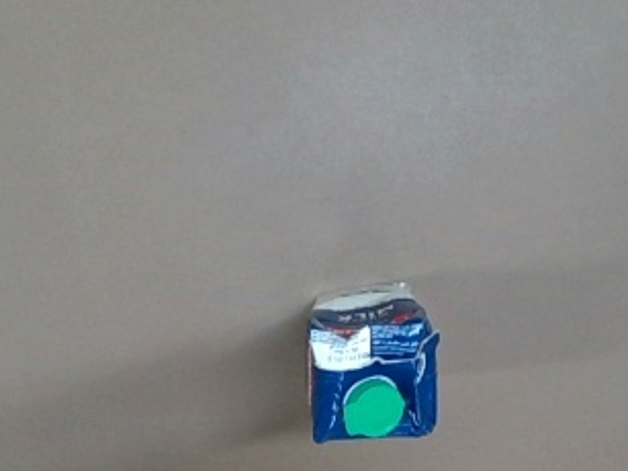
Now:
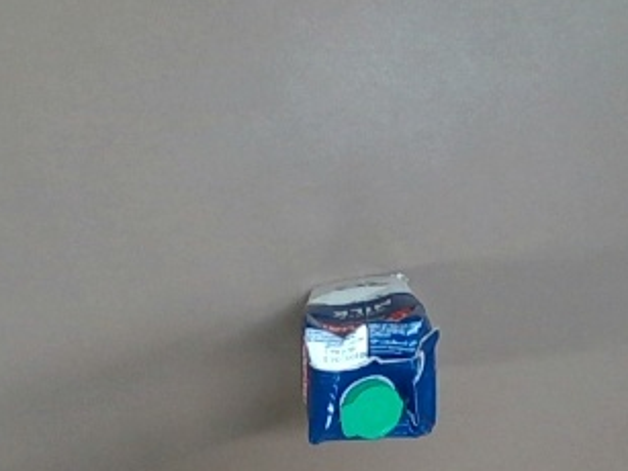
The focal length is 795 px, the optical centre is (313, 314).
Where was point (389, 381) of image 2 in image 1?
[391, 381]
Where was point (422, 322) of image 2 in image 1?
[423, 324]
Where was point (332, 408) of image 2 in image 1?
[336, 407]
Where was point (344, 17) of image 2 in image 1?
[349, 34]
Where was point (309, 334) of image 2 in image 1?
[314, 335]
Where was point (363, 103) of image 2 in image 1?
[367, 117]
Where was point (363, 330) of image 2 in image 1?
[365, 332]
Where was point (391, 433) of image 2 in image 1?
[393, 432]
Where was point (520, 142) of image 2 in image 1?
[520, 155]
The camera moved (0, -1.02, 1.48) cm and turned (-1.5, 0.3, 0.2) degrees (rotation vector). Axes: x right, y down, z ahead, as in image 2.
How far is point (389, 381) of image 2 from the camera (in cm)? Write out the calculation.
In image 1: (391, 381)
Lens distortion: small
Corrected for the turn = (391, 381) rotated by (1.5, -0.3, -0.2) degrees = (387, 360)
Disparity in y = 360 − 381 = -21 px
Pixels from centre = 360 − 314 = 46 px
Depth = (focal length × move down − pixels from centre × move ahead) ÷ disparity = (795 × (-1.02) − 46 × 1.48) ÷ (-21) = (-810.9 − 68.08) ÷ (-21) = -878.98 ÷ (-21) = 41.9 cm
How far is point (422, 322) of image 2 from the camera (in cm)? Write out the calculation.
In image 1: (423, 324)
Lens distortion: small
Corrected for the turn = (423, 324) rotated by (1.5, -0.3, -0.2) degrees = (419, 303)
Disparity in y = 303 − 322 = -19 px
Pixels from centre = 303 − 314 = -11 px
Depth = (focal length × move down − pixels from centre × move ahead) ÷ disparity = (795 × (-1.02) − (-11) × 1.48) ÷ (-19) = (-810.9 − (-16.28)) ÷ (-19) = -794.62 ÷ (-19) = 41.8 cm
